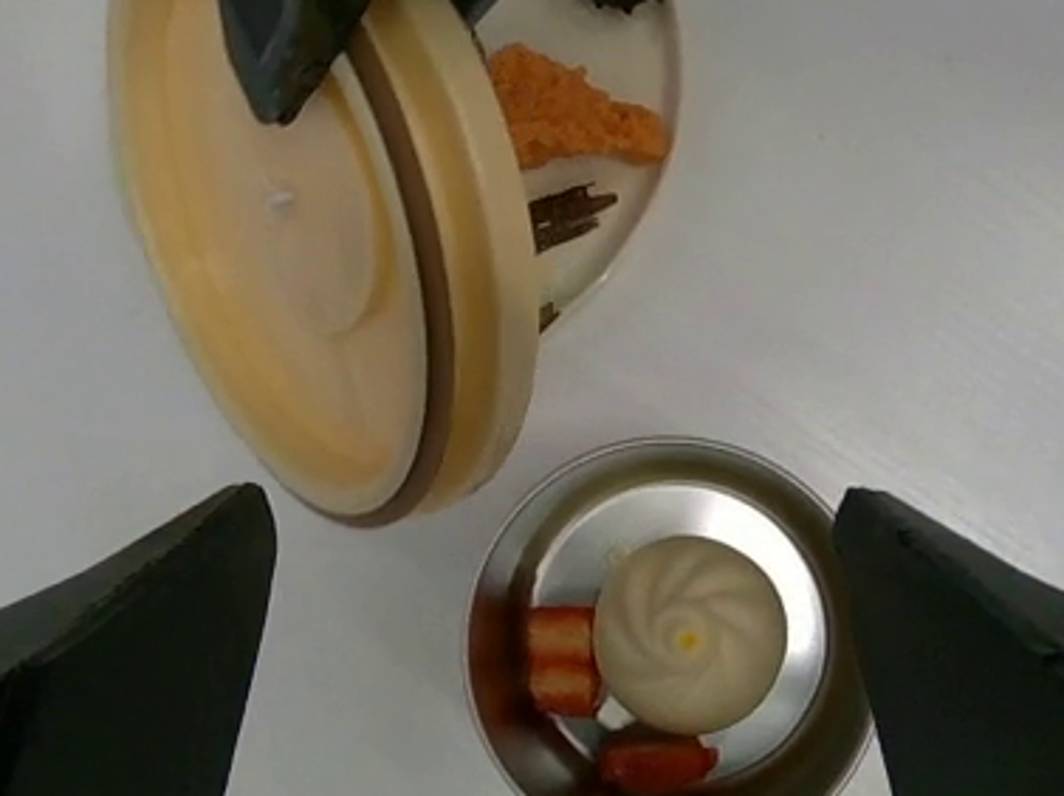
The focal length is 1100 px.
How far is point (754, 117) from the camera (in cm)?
38.3
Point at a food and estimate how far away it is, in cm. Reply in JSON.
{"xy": [690, 630], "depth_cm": 31.8}
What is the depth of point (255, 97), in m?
0.15
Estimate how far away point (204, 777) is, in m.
0.12
